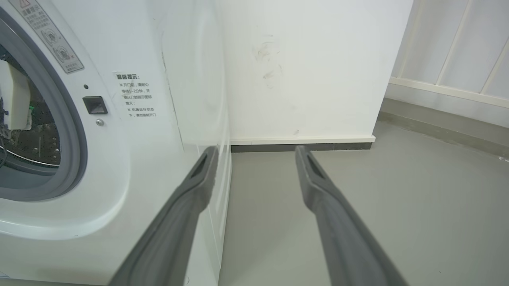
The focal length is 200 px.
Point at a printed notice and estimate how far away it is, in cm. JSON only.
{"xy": [136, 106], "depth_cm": 21.1}
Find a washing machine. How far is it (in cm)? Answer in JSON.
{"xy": [152, 116], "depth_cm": 21.7}
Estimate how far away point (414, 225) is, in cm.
61.4
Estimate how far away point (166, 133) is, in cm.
22.9
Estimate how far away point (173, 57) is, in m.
0.22
